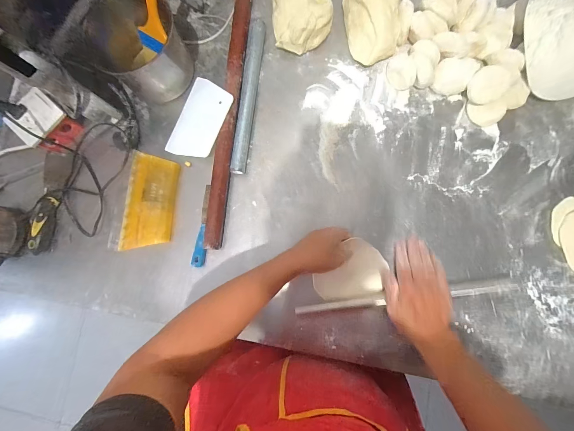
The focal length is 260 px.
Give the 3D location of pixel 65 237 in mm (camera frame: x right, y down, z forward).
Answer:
(-415, 41, 493)

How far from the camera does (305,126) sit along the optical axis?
48.4 cm

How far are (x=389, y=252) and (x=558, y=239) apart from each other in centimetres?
26.5

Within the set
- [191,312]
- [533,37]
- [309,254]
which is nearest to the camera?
[191,312]

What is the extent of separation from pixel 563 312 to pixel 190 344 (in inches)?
21.93

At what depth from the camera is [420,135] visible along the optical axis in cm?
46.7

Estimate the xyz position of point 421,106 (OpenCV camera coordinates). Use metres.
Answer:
(0.241, -0.194, 0.471)

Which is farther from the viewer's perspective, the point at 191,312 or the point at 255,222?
the point at 255,222

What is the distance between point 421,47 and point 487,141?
7.68 inches

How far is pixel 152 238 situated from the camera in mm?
475

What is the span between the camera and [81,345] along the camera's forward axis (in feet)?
3.937

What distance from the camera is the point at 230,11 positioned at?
521mm

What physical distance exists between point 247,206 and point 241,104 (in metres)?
0.186

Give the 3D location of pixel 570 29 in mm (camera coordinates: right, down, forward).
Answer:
(409, -268, 380)

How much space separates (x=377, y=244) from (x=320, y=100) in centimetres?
28.2

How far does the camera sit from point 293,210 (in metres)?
0.472

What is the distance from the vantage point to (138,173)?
1.628 feet

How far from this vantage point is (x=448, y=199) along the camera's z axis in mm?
453

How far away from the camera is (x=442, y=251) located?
17.56 inches

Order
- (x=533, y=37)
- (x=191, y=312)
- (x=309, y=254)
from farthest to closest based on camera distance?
(x=533, y=37), (x=309, y=254), (x=191, y=312)

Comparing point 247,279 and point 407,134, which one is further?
point 407,134

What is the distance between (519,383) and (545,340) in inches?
3.12
